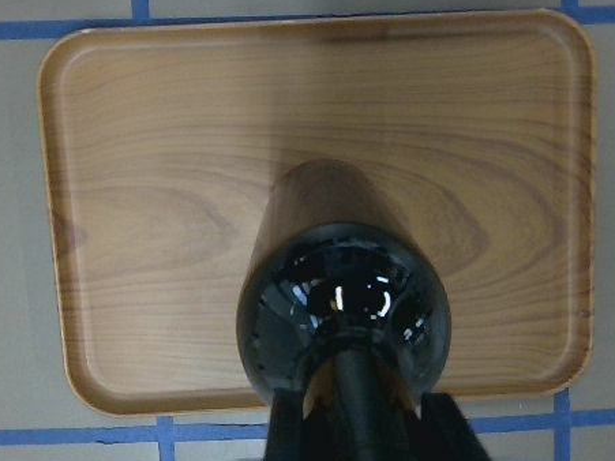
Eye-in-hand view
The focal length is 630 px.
> If I'm looking through this camera, how far away is the point at (x=505, y=227)?
Approximately 15 inches.
> does the point at (x=402, y=60) sit further than 10 inches away from the lens
yes
> Which of these two is further from the camera: the point at (x=250, y=192), the point at (x=419, y=293)?
I'd go with the point at (x=250, y=192).
> What's the depth to the point at (x=457, y=194)?
Roughly 15 inches from the viewpoint.
> Which one's further back, the point at (x=296, y=276) or the point at (x=364, y=205)?
That would be the point at (x=364, y=205).
> Please give distance of the point at (x=250, y=192) from the point at (x=457, y=194).
Roughly 5 inches in a straight line.
